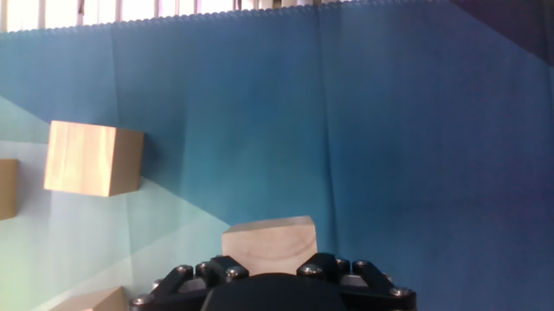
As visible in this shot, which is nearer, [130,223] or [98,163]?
[98,163]

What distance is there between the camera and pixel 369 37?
388mm

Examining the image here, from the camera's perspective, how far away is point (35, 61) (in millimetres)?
397

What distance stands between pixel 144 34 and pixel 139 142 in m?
0.110

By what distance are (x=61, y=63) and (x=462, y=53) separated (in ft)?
1.308

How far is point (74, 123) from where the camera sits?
33.7 cm

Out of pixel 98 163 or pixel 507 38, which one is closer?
pixel 98 163

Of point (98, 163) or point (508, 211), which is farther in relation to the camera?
point (508, 211)

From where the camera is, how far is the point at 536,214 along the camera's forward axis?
382 mm

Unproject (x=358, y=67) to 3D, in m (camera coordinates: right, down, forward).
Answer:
(0.078, -0.083, 0.388)

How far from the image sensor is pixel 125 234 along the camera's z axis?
0.394 m

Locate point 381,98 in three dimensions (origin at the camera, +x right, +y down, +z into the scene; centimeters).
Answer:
(10.0, -5.3, 38.7)

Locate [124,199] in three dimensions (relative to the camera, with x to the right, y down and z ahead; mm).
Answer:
(-156, 48, 394)

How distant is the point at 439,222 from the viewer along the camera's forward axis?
385mm

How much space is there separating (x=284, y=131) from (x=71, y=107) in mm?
216

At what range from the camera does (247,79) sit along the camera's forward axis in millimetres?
391

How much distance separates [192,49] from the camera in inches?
15.45

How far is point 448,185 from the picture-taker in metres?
0.384

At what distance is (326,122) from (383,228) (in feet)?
0.391

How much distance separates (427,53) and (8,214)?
442 mm

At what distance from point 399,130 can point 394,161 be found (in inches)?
1.26
